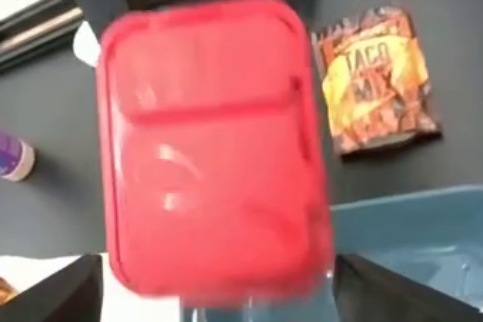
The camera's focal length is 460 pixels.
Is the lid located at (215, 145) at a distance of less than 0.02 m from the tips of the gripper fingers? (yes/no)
no
